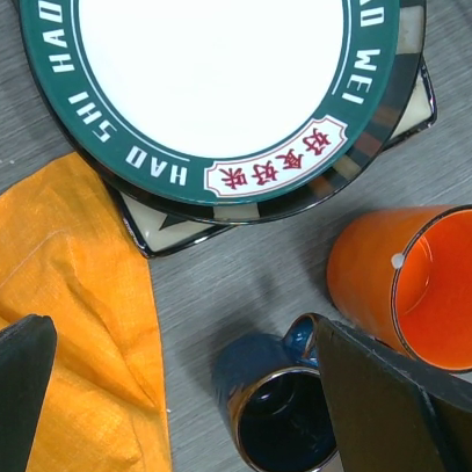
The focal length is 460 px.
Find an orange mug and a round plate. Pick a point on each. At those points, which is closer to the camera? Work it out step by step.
Orange mug: at (440, 281), depth ≈ 31.0 cm
Round plate: at (215, 97), depth ≈ 25.5 cm
Comparison: 25.5 < 31.0
Closer to the camera: round plate
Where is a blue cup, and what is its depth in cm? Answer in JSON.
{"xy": [271, 402], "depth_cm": 29.9}
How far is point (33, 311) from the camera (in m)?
0.26
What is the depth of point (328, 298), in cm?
31.3
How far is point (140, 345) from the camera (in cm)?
29.1
